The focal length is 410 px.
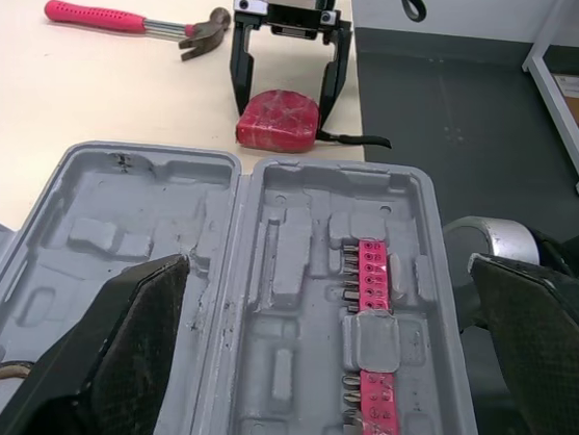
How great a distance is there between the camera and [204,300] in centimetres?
21.9

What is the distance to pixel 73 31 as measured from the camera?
407 mm

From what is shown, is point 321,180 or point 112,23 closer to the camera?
point 321,180

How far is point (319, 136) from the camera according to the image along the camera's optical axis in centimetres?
31.5

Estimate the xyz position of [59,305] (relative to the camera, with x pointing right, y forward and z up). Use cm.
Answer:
(-12.4, 22.1, -4.8)

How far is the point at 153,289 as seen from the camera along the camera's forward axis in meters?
0.077

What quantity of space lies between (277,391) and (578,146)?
4.630ft

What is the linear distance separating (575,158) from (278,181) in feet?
4.335

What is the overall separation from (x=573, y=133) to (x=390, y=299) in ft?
4.539

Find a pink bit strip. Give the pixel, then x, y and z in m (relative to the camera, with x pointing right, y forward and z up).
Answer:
(379, 404), at (0.042, 0.188, -0.087)

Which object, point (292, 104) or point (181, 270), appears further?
point (292, 104)

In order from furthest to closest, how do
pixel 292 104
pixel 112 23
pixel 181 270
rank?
pixel 112 23, pixel 292 104, pixel 181 270

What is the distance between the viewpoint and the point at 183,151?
27.6 cm

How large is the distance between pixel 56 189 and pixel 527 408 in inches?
10.67

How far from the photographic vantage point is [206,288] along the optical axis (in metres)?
0.227

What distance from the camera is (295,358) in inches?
8.29

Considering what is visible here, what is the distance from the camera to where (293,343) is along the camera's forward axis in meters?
0.215

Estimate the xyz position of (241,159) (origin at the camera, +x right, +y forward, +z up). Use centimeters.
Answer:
(-3.5, 30.5, 4.2)
